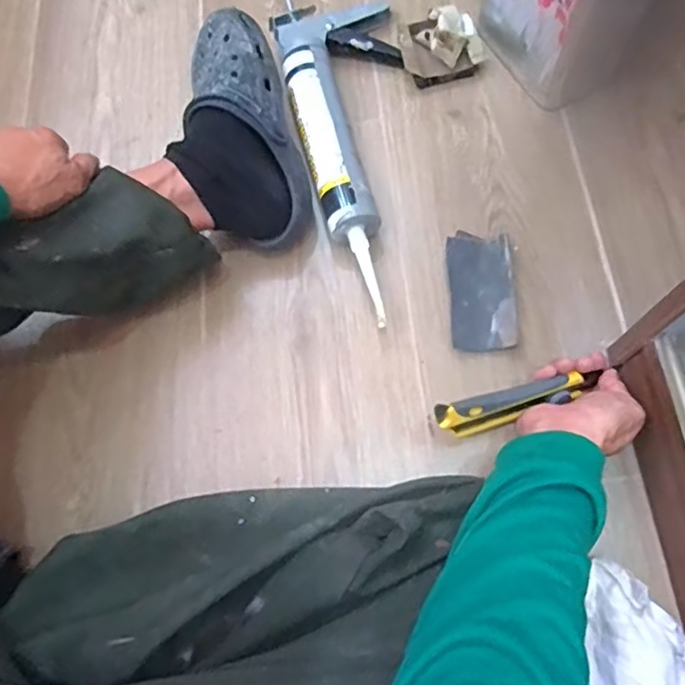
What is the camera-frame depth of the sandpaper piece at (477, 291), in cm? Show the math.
Opposite edges: (476, 235), (485, 353)
True span across the view: about 11.5 cm
Apparent span = sqrt((485 - 476)^2 + (353 - 235)^2) = 118 px
Focal length: about 630 px
Depth = focal length * true span / apparent span = 630 * 11.5 / 118 = 61.4 cm
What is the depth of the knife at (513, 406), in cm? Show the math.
Opposite edges: (436, 424), (597, 384)
True span across the view: about 13.5 cm
Apparent span = sqrt((597 - 436)^2 + (424 - 384)^2) = 166 px
Depth = focal length * true span / apparent span = 630 * 13.5 / 166 = 51.2 cm
